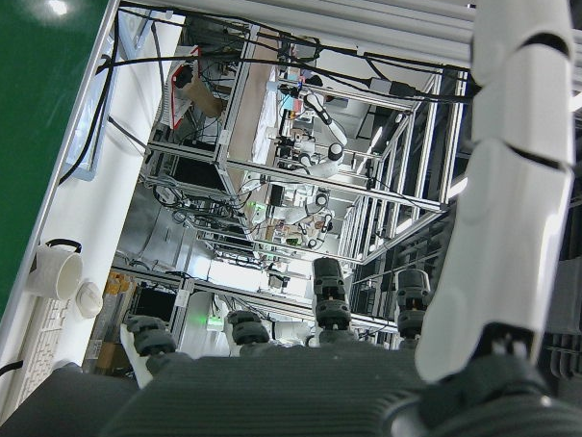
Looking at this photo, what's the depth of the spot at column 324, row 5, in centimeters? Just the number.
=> 52.3
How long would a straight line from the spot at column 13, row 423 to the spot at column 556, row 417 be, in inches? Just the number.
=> 31.2
